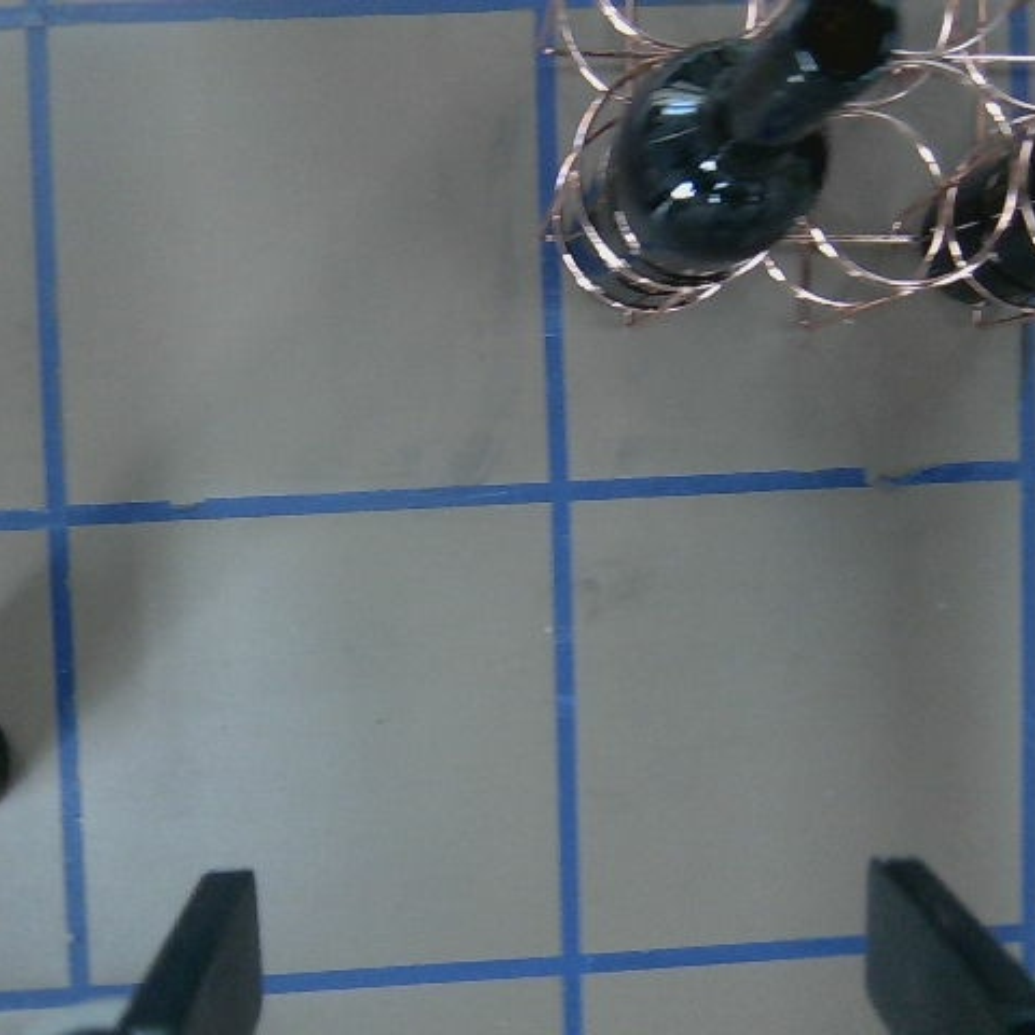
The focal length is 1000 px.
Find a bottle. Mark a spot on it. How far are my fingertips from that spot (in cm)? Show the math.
Where the fingertips would meet: pixel (557, 885), depth ≈ 16.0 cm
Bottle: pixel (719, 152), depth ≈ 30.4 cm
Ahead = object depth - fingertip depth = 30.4 - 16.0 = 14.4 cm
Right of the fingertips ≈ 5.9 cm
Down from the fingertips ≈ -17.0 cm
Straight-line distance = √(ahead² + right² + down²) = √(14.4² + 5.9² + (-17.0)²) = 23.0 cm
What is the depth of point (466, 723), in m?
0.495
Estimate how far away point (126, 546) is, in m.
0.485
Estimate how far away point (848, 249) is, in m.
0.491
